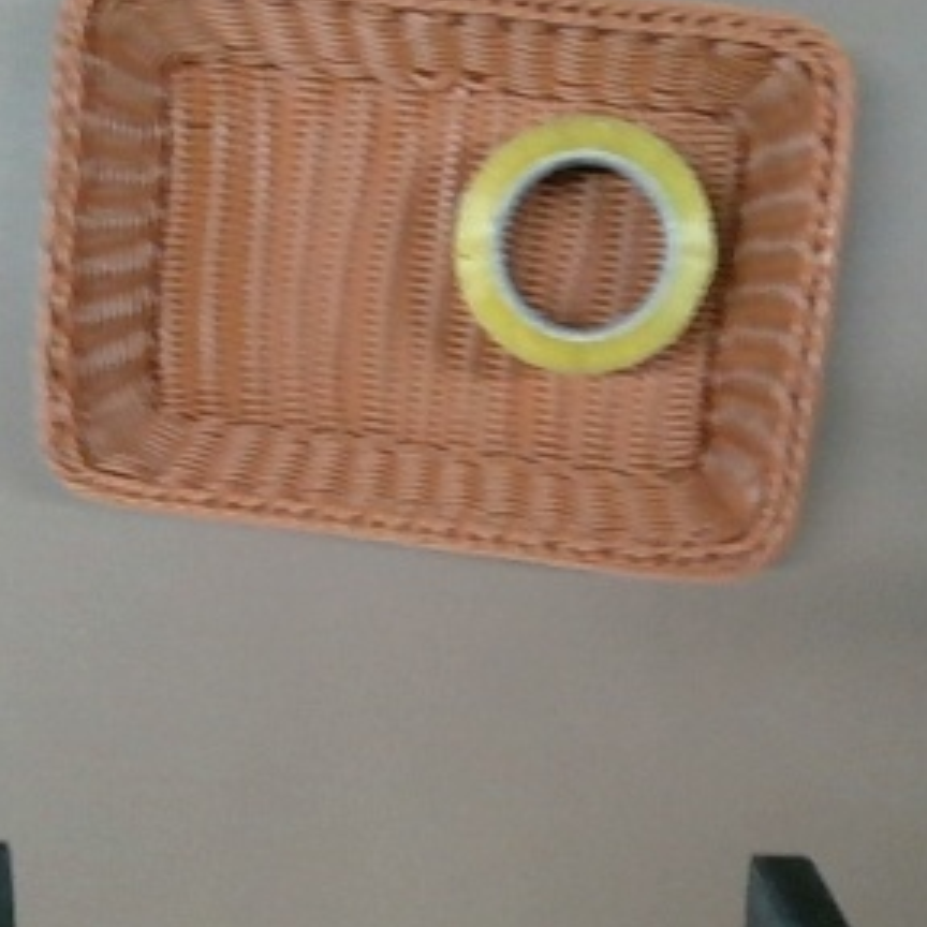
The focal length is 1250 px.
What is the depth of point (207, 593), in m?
0.638
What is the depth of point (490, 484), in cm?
59.7
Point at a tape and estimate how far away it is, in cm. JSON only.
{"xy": [613, 146], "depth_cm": 53.6}
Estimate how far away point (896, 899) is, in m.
0.640
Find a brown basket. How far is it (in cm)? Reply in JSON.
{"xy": [268, 355], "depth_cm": 61.2}
